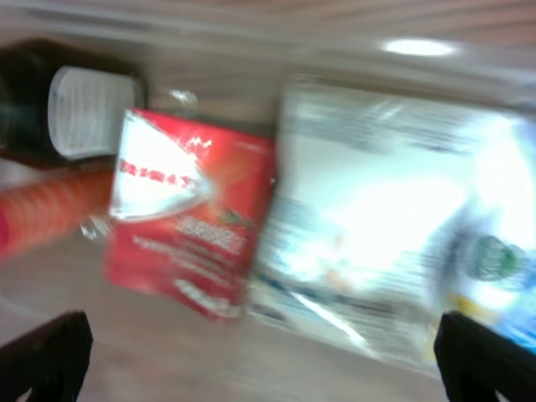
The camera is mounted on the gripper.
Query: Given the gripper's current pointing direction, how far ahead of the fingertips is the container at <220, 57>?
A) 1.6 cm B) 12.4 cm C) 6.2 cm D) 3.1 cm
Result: B
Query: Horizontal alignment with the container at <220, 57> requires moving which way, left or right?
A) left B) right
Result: A
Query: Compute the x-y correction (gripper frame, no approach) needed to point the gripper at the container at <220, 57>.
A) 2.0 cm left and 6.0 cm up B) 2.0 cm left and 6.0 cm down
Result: A
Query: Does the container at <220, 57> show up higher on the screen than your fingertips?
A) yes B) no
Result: A
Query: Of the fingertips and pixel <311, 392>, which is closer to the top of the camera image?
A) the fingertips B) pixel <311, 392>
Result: A
